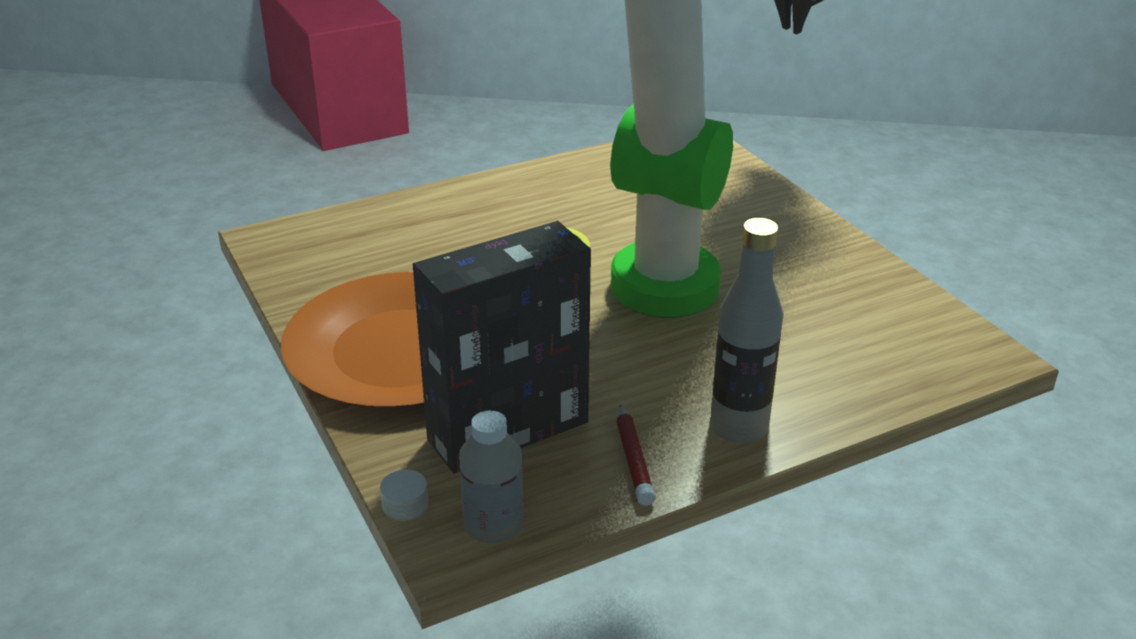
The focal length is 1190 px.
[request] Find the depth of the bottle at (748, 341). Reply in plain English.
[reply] In this image, the depth of the bottle at (748, 341) is roughly 1.12 meters.
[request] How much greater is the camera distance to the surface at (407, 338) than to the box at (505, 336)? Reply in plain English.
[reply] The surface at (407, 338) sits deeper in the scene than the box at (505, 336), by 0.23 meters.
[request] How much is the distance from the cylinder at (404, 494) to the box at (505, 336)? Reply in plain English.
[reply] The vector from the cylinder at (404, 494) to the box at (505, 336) has a length of 0.17 meters.
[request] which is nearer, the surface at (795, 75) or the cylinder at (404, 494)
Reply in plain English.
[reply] The nearer to the camera, of the surface at (795, 75) and the cylinder at (404, 494), is the cylinder at (404, 494).
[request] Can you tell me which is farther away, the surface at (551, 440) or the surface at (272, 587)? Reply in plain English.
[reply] From the camera's viewpoint, the farther of the surface at (551, 440) and the surface at (272, 587) is the surface at (272, 587).
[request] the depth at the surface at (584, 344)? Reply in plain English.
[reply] The surface at (584, 344) is at a depth of 1.15 meters.
